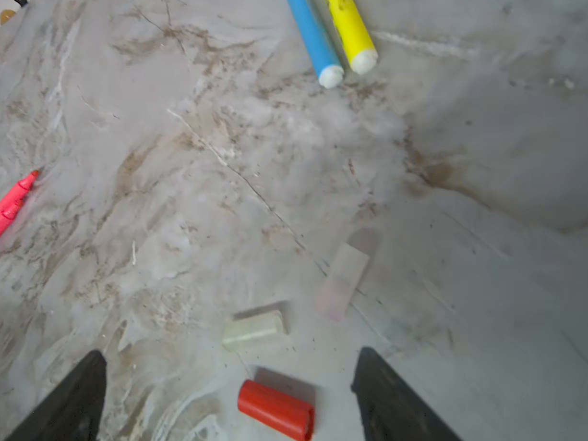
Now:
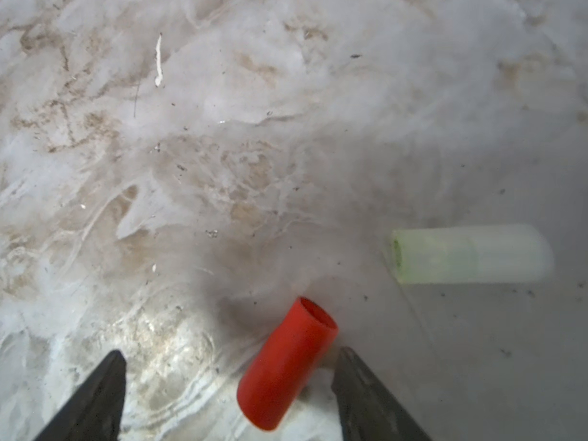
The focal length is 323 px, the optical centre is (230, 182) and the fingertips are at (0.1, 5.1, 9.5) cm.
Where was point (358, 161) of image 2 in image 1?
[215, 289]
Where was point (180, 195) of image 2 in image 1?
[144, 321]
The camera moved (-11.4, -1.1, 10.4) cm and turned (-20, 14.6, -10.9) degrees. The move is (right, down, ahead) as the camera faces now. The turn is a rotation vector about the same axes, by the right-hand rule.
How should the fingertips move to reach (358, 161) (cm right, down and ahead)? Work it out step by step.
In image 1: (215, 289)
Lens distortion: small
Corrected for the turn = (215, 289) rotated by (20, -14.6, 10.9) degrees = (123, 162)
Disparity in x = 123 - 358 = -235 px
Pixels from centre = 123 - 230 = -107 px
Depth = (focal length * move right - pixels from centre * move ahead) / disparity = (323 * (-11.4) - (-107) * 10.4) / (-235) = (-3682.2 - (-1112.8)) / (-235) = -2569.4 / (-235) = 10.9 cm
Right of the camera = (x - centre x) * depth / focal length = (358 - 230) * 10.9 / 323 = 4.3 cm
Down from the camera = (y - centre y) * depth / focal length = (161 - 182) * 10.9 / 323 = -0.7 cm
From the fingertips = (right, down, depth) - fingertips = (4.3, -0.7, 10.9) - (0.1, 5.1, 9.5) = (4.2, -5.8, 1.4) cm
Between the fingers? no
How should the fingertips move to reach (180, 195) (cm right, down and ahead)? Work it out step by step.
In image 1: (144, 321)
Lens distortion: small
Corrected for the turn = (144, 321) rotated by (20, -14.6, 10.9) degrees = (42, 182)
Disparity in x = 42 - 180 = -138 px
Pixels from centre = 42 - 230 = -188 px
Depth = (focal length * move right - pixels from centre * move ahead) / disparity = (323 * (-11.4) - (-188) * 10.4) / (-138) = (-3682.2 - (-1955.2)) / (-138) = -1727 / (-138) = 12.5 cm
Right of the camera = (x - centre x) * depth / focal length = (180 - 230) * 12.5 / 323 = -1.9 cm
Down from the camera = (y - centre y) * depth / focal length = (195 - 182) * 12.5 / 323 = 0.5 cm
From the fingertips = (right, down, depth) - fingertips = (-1.9, 0.5, 12.5) - (0.1, 5.1, 9.5) = (-2.0, -4.6, 3.0) cm
Between the fingers? no
